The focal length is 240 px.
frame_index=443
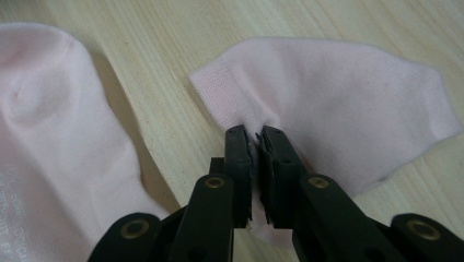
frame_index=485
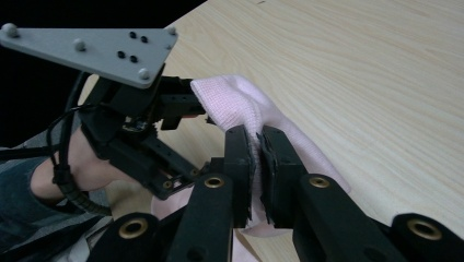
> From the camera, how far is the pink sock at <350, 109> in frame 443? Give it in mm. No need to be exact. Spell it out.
one hundred three millimetres
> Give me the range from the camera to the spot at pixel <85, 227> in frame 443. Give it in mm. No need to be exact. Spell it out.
one hundred ten millimetres
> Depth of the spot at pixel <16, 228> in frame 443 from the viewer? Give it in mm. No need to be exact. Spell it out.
one hundred millimetres
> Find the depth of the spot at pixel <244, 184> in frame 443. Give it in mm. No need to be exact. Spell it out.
seventy-five millimetres
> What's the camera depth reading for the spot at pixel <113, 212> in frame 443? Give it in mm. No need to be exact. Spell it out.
one hundred twelve millimetres
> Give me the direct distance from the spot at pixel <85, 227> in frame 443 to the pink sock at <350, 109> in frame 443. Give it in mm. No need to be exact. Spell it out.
one hundred thirty-two millimetres
